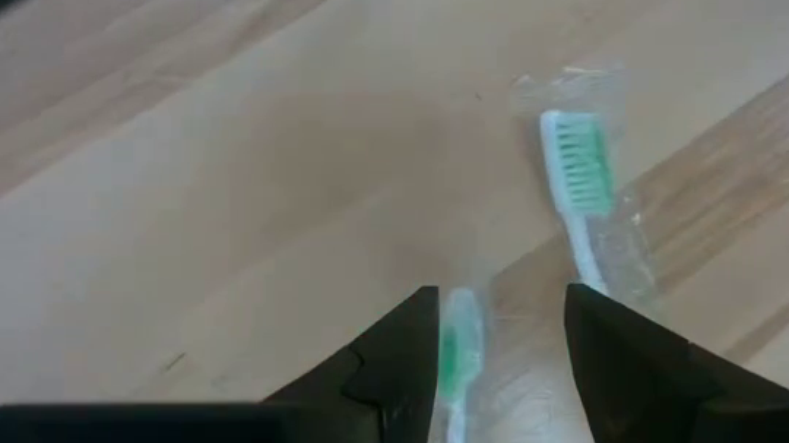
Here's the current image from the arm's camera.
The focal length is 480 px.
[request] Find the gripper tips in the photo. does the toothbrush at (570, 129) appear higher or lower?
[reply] higher
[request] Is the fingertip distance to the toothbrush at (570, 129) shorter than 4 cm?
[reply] no
